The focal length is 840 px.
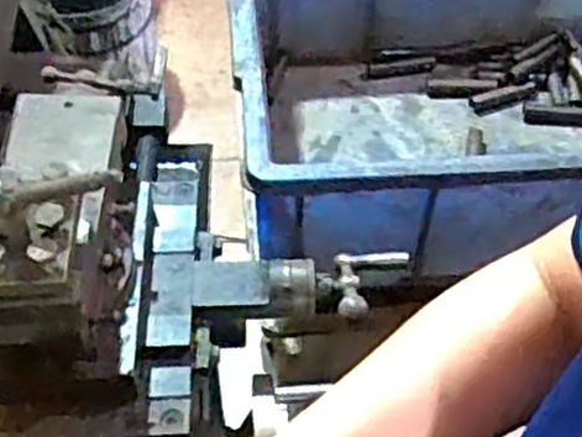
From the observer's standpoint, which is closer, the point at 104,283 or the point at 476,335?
the point at 476,335

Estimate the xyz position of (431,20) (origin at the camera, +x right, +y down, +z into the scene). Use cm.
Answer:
(15.5, -21.9, 91.1)

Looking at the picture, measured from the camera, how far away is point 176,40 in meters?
2.092

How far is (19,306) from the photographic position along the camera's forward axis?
43.6cm

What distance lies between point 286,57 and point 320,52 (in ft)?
0.128

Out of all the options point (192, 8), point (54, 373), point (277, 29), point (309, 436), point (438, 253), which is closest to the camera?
point (309, 436)

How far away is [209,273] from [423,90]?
0.435 meters

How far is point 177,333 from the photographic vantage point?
0.533 m

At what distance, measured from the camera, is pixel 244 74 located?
67.7 cm

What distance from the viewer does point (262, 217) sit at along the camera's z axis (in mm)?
680

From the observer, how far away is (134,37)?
1.698 m

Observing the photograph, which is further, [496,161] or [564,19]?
[564,19]

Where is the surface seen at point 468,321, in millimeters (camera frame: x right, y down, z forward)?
(82, 48, 383)

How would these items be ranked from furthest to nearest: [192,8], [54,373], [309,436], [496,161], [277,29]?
[192,8] > [277,29] > [496,161] > [54,373] > [309,436]

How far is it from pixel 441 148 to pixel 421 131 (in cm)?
3.5

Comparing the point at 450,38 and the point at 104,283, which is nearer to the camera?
the point at 104,283

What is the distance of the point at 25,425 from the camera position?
508 millimetres

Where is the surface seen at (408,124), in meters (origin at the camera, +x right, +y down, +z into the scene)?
(0.124, -0.100, 0.875)

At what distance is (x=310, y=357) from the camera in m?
0.835

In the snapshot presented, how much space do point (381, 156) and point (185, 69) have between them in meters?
1.243

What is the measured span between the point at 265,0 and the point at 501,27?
26.6 centimetres

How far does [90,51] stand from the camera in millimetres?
1665

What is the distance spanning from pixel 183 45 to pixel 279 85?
1210mm
